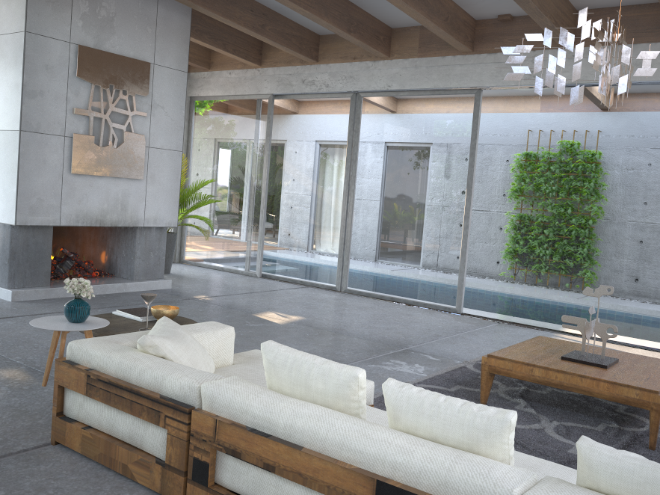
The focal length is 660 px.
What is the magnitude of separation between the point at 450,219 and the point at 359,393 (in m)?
5.87

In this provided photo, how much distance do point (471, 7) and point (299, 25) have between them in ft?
8.09

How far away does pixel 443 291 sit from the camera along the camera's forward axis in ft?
27.0

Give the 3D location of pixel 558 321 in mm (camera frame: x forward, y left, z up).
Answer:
(8432, -2929, -952)

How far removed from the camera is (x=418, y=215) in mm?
8422

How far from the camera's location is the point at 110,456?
9.94ft

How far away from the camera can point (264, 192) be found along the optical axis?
9910mm

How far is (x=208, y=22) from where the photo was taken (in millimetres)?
8937

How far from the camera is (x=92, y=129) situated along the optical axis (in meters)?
7.19

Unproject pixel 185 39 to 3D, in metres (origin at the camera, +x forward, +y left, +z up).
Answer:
(8.08, 1.76, 2.54)

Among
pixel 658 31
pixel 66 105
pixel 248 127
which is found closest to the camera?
pixel 658 31

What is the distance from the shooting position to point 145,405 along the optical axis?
9.43ft

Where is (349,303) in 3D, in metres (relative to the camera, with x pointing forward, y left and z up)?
(8.21, -0.24, -0.70)

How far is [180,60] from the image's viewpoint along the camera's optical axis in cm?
806

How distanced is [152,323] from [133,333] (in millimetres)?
680

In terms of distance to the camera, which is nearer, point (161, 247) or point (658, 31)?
point (658, 31)

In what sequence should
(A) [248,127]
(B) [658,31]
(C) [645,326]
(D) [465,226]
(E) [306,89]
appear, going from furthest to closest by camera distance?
1. (A) [248,127]
2. (E) [306,89]
3. (C) [645,326]
4. (D) [465,226]
5. (B) [658,31]

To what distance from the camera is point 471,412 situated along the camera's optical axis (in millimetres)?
2192

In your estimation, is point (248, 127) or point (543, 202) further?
point (543, 202)

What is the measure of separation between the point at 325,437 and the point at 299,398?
0.35 metres

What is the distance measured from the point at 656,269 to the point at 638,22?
5123 millimetres

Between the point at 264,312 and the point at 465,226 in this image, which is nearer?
the point at 264,312

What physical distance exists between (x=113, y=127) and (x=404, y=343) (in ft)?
13.1
